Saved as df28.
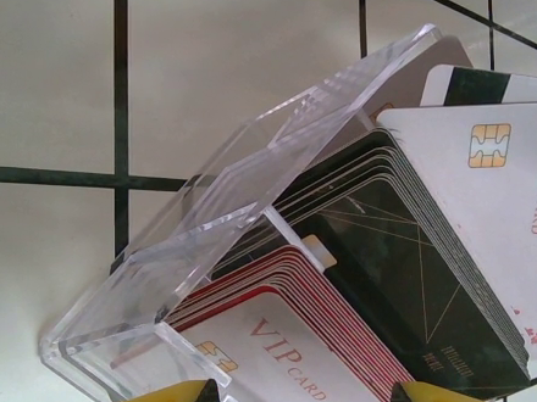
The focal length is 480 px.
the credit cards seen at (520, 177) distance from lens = 11.0cm.
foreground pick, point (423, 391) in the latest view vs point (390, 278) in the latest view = Point (423, 391) in the latest view.
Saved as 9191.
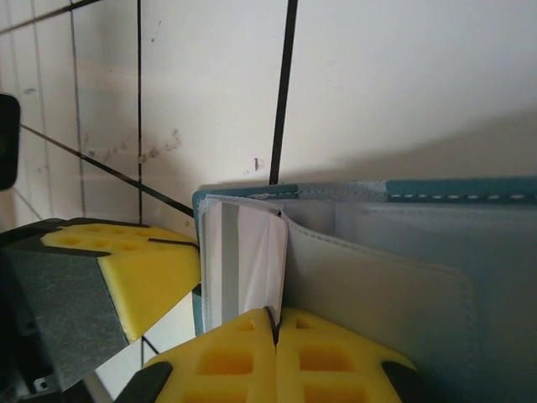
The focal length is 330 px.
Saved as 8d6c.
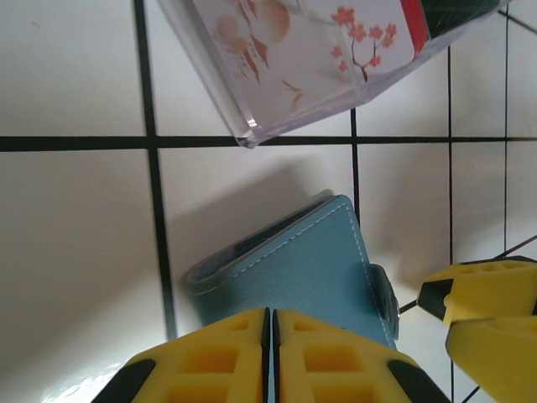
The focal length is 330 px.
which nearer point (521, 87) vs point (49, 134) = Point (49, 134).
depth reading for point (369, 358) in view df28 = 11.6cm.
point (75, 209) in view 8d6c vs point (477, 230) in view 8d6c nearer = Point (75, 209) in view 8d6c.
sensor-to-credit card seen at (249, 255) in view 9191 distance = 10.9cm.
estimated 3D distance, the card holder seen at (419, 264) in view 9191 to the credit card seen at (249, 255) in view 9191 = 5.4cm.
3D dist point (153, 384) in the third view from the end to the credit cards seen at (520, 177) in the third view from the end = 10.2cm.
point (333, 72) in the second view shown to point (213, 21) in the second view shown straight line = 5.9cm.
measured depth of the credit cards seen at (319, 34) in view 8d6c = 9.8cm.
